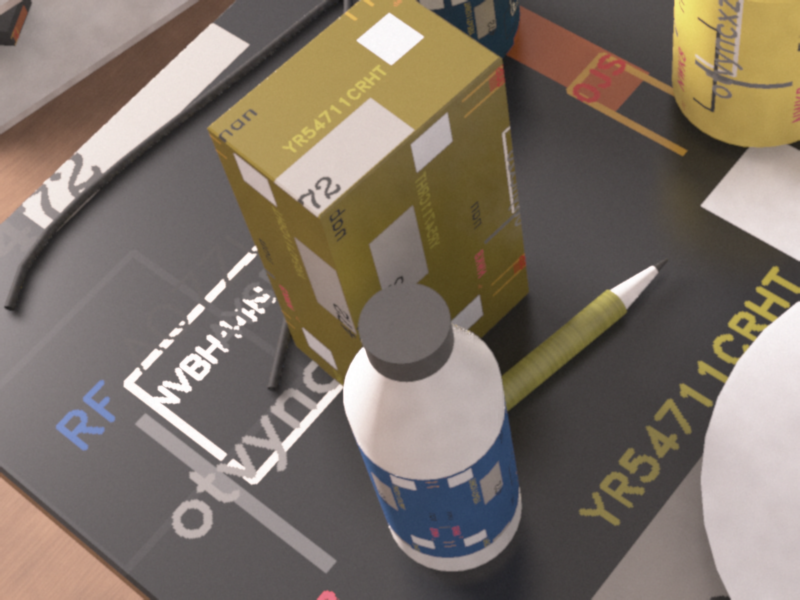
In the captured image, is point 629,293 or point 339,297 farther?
point 629,293

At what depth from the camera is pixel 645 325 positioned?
2.073 ft

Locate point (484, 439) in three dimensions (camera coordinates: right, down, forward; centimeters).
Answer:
(2.9, 4.8, 50.3)

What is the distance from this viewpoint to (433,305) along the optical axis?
472 mm

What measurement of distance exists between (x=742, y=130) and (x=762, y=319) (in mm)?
90

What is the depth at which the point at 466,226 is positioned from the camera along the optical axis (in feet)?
1.859

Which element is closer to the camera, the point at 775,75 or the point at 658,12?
the point at 775,75

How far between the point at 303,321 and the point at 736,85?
0.704ft

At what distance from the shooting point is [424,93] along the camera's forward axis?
0.507 m

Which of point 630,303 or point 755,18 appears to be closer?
point 755,18

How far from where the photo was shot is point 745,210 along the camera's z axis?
2.148 feet

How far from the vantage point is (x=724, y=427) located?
585 mm

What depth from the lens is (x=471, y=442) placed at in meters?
0.496

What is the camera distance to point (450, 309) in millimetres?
600

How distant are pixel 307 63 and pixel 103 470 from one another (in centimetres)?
21.6

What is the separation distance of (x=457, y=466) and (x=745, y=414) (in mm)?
147

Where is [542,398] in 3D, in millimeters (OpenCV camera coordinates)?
(61, 42, 621)
